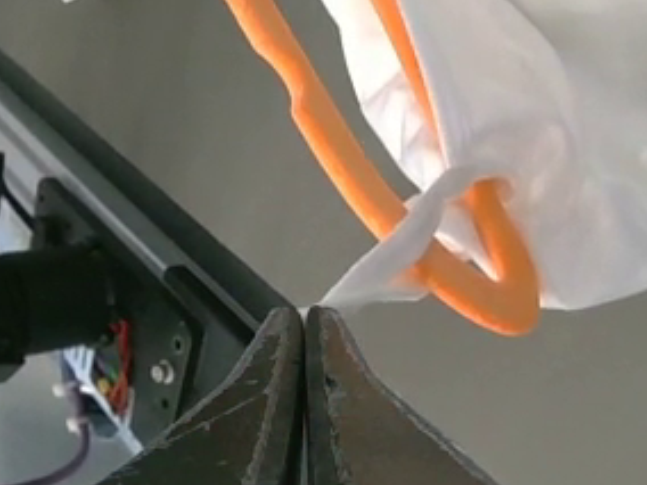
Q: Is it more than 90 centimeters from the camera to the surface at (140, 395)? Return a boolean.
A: False
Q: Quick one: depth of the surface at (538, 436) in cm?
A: The surface at (538, 436) sits about 33.1 centimeters away.
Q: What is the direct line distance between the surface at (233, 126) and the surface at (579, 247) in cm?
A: About 26.9 centimeters apart.
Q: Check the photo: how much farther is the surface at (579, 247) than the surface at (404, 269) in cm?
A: Approximately 3.9 centimeters.
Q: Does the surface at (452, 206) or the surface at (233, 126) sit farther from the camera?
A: It would be the surface at (233, 126).
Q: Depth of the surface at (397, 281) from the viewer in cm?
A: About 17.1 centimeters from the camera.
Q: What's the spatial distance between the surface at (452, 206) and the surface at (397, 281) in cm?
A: About 3.3 centimeters apart.
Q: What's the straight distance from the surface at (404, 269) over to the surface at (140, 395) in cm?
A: It comes to 39.5 centimeters.
